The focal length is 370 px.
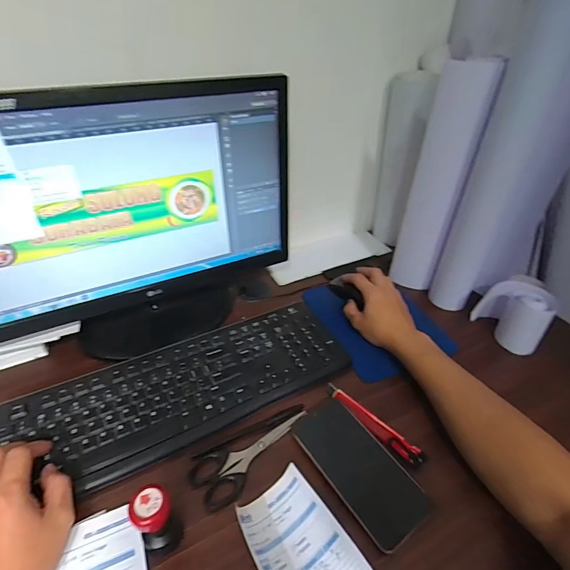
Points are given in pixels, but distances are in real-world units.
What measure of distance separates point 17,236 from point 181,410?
275 mm

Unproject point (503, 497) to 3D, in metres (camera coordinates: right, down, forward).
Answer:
(0.226, 0.220, 0.378)

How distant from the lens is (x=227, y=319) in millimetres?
600

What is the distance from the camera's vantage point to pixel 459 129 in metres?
0.503

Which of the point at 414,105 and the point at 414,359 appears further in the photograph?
the point at 414,105

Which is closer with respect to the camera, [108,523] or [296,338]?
[108,523]

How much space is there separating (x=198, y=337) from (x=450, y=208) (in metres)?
0.432

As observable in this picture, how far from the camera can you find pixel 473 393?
42.7cm

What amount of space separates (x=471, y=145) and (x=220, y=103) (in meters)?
0.342

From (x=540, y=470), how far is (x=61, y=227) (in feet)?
1.857

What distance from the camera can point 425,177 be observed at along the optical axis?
557mm

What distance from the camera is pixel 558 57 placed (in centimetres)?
40.7

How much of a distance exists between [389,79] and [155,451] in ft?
2.207

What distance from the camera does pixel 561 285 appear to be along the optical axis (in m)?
0.854

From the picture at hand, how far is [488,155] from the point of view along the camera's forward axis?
0.494 metres

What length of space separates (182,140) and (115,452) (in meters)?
0.370

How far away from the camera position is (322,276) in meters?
0.696

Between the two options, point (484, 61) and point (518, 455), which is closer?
point (518, 455)

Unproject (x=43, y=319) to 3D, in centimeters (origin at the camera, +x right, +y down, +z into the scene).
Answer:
(-31.9, 4.6, 48.3)

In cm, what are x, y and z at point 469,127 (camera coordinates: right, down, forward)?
(25.0, -21.3, 49.6)

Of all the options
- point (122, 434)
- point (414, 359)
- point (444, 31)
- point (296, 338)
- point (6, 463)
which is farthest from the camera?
point (444, 31)

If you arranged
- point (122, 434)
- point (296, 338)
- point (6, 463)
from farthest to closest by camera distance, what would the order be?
point (296, 338)
point (122, 434)
point (6, 463)

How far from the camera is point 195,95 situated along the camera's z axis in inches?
16.57
